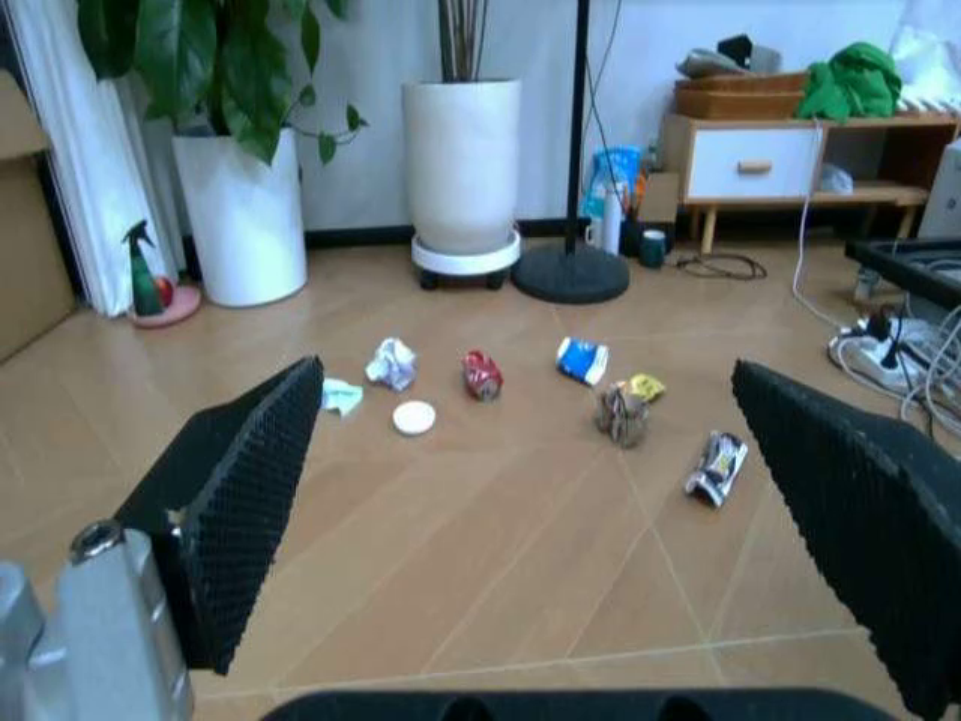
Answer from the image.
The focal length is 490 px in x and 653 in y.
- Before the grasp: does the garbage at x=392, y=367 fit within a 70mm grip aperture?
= no
